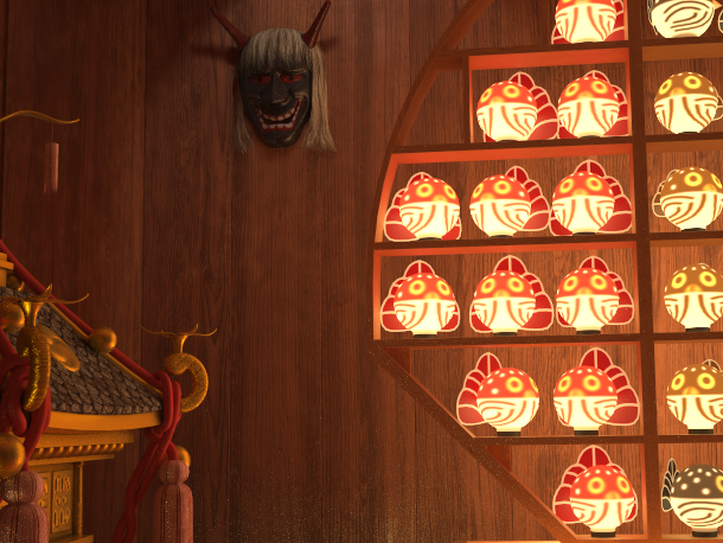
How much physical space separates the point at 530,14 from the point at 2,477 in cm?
225

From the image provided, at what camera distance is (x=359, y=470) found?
2.93m

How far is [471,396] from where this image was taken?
7.75 ft

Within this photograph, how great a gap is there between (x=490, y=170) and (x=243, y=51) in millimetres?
802

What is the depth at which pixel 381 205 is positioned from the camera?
240 centimetres

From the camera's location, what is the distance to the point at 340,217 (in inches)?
120

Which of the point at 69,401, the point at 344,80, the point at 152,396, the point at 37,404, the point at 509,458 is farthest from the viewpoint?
the point at 344,80

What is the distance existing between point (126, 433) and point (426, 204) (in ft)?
3.10

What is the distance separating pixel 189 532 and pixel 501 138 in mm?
1165

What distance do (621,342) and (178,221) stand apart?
1442 mm

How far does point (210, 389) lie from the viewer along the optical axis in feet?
9.98

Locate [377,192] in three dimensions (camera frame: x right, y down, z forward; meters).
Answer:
(0.04, -0.18, 2.39)

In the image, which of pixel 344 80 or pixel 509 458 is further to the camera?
pixel 344 80

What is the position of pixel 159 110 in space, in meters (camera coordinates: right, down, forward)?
(-0.60, -0.48, 3.19)

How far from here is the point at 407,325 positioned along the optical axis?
93.0 inches

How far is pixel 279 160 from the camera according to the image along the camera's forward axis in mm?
3099

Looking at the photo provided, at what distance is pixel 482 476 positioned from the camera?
2869 mm

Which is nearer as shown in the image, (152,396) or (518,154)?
(152,396)

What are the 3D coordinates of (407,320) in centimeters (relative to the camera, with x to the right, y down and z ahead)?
(10, 11, 235)

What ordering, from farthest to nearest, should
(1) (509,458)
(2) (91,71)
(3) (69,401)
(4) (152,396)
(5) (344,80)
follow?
1. (5) (344,80)
2. (2) (91,71)
3. (1) (509,458)
4. (4) (152,396)
5. (3) (69,401)

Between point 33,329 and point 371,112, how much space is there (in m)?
1.95

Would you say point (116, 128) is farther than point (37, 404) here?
Yes

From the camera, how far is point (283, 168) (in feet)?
10.1
